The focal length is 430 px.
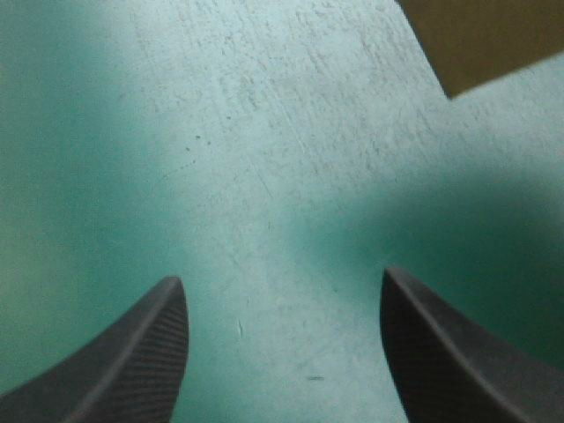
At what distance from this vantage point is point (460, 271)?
0.937 feet

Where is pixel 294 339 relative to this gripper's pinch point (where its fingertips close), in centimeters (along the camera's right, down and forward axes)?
(0.8, 5.8, 14.2)

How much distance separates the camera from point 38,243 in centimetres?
28.9

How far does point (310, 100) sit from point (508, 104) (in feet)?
0.530

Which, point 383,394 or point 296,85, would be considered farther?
point 296,85

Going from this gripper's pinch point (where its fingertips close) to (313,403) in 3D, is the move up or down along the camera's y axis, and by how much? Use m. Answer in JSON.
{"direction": "down", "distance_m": 0.088}

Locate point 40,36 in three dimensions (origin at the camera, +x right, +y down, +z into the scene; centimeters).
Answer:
(-21.2, -13.7, 39.2)

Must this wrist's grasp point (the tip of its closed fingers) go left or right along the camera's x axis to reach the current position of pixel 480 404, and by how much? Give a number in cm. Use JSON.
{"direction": "right", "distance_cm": 2.8}

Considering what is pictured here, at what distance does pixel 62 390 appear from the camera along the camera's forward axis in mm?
68

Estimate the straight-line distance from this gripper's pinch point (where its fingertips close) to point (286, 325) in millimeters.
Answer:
155

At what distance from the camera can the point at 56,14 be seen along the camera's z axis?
1.340 ft

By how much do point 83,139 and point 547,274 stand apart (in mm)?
340

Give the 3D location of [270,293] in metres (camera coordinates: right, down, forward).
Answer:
(-0.005, 0.066, 0.275)

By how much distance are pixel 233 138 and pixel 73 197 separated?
12.2 cm

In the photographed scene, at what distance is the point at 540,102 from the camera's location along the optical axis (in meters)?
0.360

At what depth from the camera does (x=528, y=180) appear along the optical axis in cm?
32.2

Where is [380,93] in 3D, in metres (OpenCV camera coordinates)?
(0.085, -0.080, 0.364)

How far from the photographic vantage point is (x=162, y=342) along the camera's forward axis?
97 millimetres

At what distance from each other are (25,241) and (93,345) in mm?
246

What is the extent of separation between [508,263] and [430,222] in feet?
0.178

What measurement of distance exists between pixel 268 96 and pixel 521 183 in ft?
0.666

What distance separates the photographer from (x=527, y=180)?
1.058 feet

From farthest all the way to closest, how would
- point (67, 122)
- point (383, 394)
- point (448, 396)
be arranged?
point (67, 122) → point (383, 394) → point (448, 396)

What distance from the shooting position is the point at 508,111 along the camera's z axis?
13.99 inches

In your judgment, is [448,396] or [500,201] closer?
[448,396]

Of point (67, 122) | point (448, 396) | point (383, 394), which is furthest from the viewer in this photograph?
point (67, 122)
